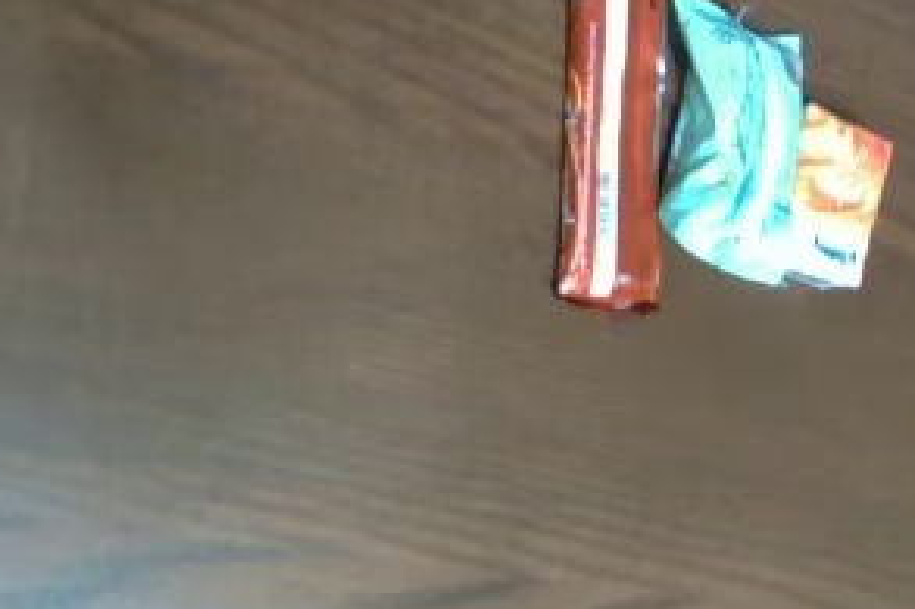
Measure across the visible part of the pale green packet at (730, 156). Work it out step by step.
True span ≈ 11.3 cm
Endpoints: (725, 271), (738, 18)
Apparent span = √((738 − 725)² + (271 − 18)²) = 253 px
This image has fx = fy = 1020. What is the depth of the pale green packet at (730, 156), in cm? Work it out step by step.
Depth = focal length × true span ÷ apparent span = 1020 × 11.3 ÷ 253 = 45.6 cm
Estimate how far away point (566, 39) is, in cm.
45.3
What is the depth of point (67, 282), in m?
0.387
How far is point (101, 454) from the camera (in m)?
0.392
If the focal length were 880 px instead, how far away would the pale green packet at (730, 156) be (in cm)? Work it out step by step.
Depth = focal length × true span ÷ apparent span = 880 × 11.3 ÷ 253 = 39.3 cm
